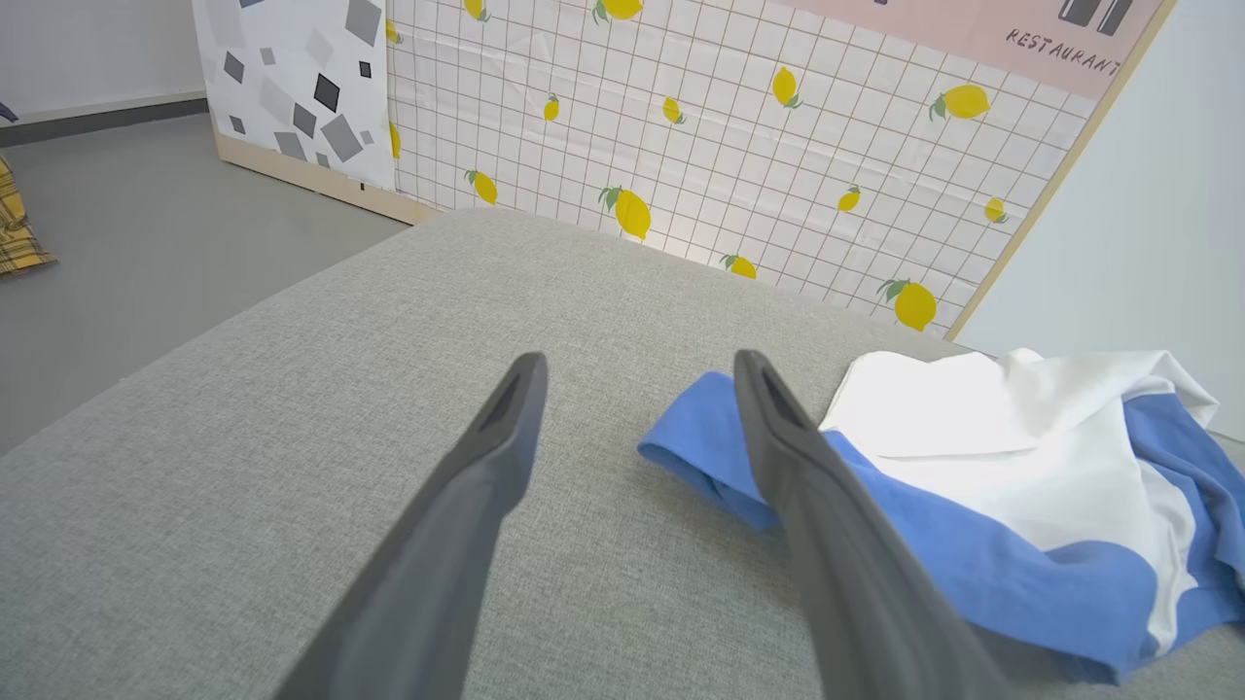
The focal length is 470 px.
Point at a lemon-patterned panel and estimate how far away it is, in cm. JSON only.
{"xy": [681, 145], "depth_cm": 88.3}
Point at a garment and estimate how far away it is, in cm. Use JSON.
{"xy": [973, 457], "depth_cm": 27.9}
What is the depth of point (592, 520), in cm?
20.9
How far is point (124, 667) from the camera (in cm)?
14.2
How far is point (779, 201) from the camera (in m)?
0.89
